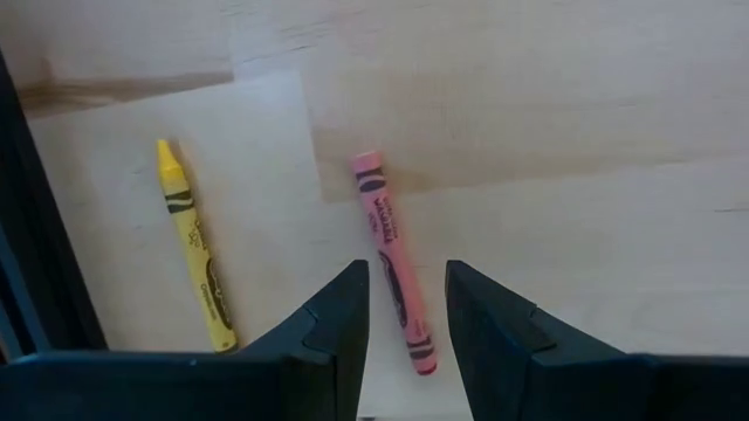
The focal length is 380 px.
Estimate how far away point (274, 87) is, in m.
0.125
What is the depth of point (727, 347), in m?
0.124
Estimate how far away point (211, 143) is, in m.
0.134
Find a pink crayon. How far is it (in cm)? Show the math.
Pixel: (392, 275)
Edges: (363, 155), (429, 373)
Apparent size = √((429 - 363)² + (373 - 155)²) = 228 px
Actual size ≈ 8.3 cm
Depth = focal length · actual size / apparent size = 380 · 8.3 / 228 = 13.8 cm
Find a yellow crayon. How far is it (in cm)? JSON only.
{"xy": [192, 244], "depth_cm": 14.2}
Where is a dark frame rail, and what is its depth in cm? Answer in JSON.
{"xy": [28, 222], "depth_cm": 14.4}
